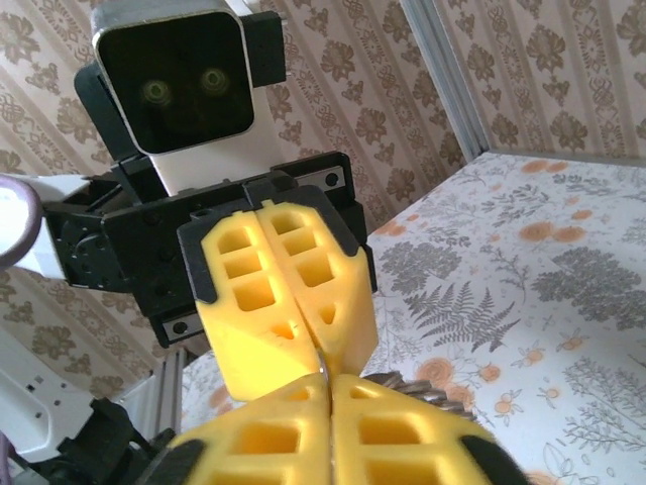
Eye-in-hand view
Quick one: the spot at pixel column 539, row 332 nearer the lens than the spot at pixel column 155, row 36? Write 1 for yes and 0 for no.
Answer: 0
Please tell me the depth of the spot at pixel column 61, row 78 as seen from the camera. Use m. A rough figure will do. Number only.
Answer: 0.60
What is the direct line distance between the spot at pixel column 155, row 36 and the spot at pixel column 539, row 332? Use m. A rough figure will do. Number only.
Answer: 0.40
